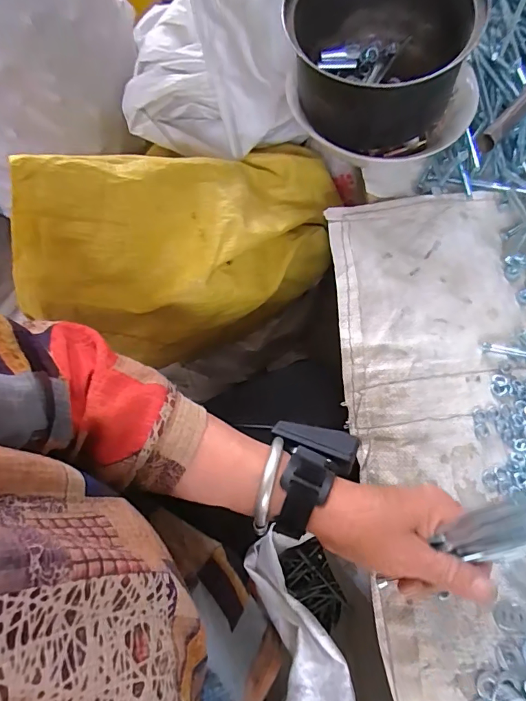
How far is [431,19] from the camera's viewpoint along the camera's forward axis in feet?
1.51

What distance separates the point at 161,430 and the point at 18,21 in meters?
0.39

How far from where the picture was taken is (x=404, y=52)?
0.47 meters

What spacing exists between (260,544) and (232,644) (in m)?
0.09

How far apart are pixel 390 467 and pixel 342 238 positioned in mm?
236

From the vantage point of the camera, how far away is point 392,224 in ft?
1.50

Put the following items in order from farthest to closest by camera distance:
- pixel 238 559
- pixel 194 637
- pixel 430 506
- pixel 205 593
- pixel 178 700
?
pixel 238 559
pixel 205 593
pixel 430 506
pixel 194 637
pixel 178 700

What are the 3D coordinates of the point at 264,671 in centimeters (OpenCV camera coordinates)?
(0.2, 28.6, 37.4)

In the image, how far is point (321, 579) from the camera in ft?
2.40

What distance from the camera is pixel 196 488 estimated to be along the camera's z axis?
317 mm

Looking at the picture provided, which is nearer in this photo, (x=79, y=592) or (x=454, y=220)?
(x=79, y=592)

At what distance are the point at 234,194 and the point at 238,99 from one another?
0.12m

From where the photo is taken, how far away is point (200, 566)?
36.8cm

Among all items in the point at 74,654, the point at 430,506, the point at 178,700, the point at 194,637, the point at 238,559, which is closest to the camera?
the point at 74,654

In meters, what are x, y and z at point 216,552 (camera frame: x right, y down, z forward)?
(-0.041, 0.186, 0.392)

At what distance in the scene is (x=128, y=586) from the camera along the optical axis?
9.10 inches

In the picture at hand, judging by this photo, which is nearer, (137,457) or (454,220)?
(137,457)

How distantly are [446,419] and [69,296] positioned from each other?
14.74 inches

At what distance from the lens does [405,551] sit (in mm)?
278

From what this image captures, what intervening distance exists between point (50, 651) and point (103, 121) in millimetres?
495

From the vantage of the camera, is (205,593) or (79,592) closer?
(79,592)

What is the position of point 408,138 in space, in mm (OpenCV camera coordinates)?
(149, -216, 436)

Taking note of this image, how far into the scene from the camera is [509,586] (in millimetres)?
327
